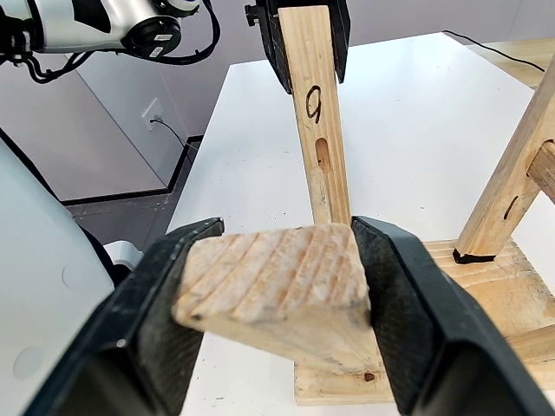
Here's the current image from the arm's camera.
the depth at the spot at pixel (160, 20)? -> Approximately 11.8 inches.
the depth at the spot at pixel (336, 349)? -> Approximately 3.3 inches.
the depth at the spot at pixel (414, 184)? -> Approximately 14.9 inches.
